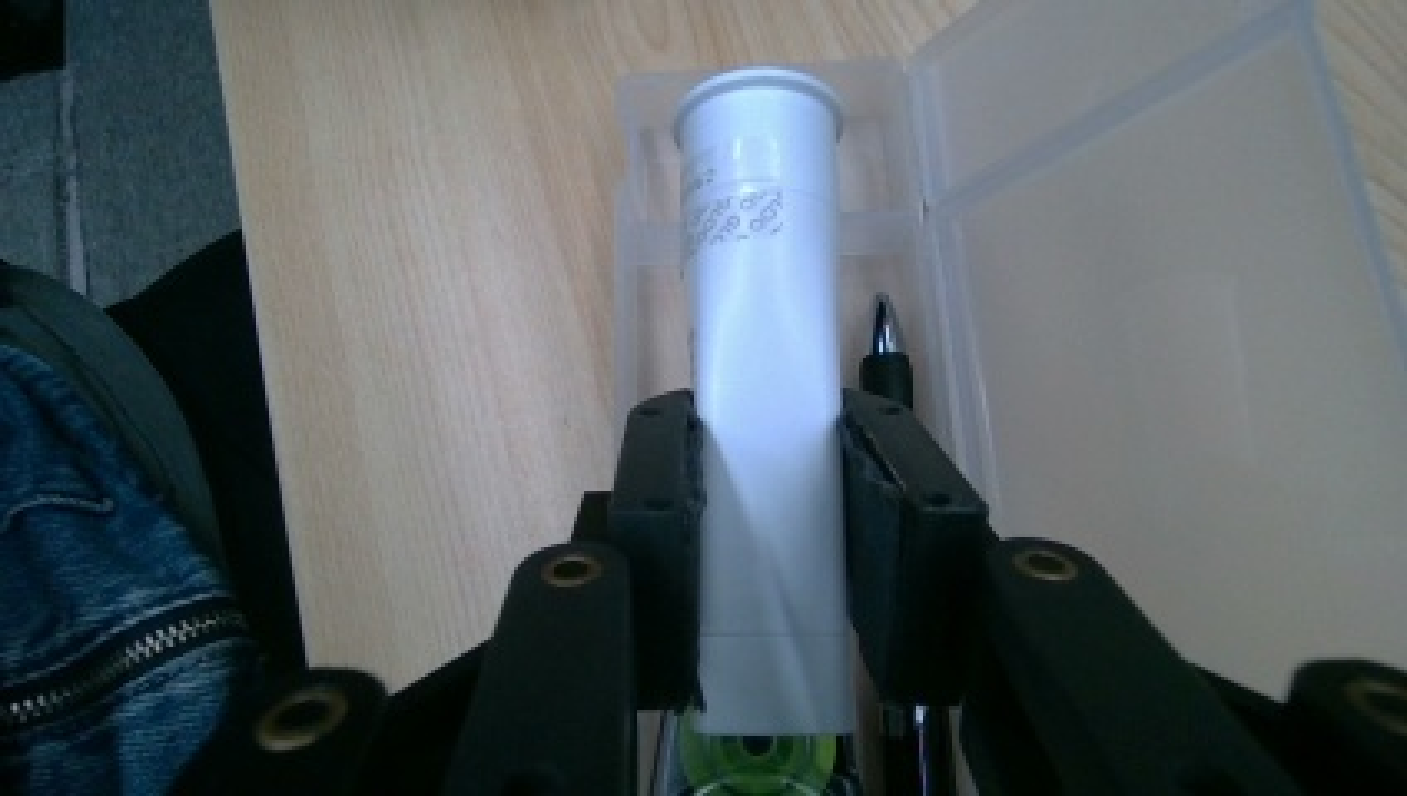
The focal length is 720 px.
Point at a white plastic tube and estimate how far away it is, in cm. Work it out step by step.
Pixel: (758, 114)
Edge pixels: (755, 70), (770, 733)
Size in pixels = √((770 − 755)² + (733 − 70)²) = 663 px
Physical size ≈ 9.1 cm
Distance = focal length × physical size ÷ size in pixels = 720 × 9.1 ÷ 663 = 9.9 cm
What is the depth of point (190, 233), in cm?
90.9
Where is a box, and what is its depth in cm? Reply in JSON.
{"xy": [1106, 213], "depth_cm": 18.3}
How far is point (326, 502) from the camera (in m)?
0.17
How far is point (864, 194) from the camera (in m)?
0.19
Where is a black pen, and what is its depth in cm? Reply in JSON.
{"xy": [917, 734], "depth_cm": 13.3}
